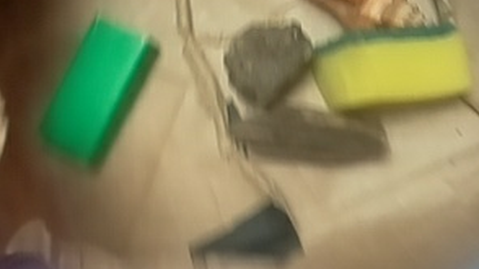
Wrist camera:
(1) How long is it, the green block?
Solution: 6.0 centimeters or so.
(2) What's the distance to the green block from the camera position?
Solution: 23.3 centimeters, roughly.
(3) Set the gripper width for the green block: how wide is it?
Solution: My estimate is 3.2 centimeters.
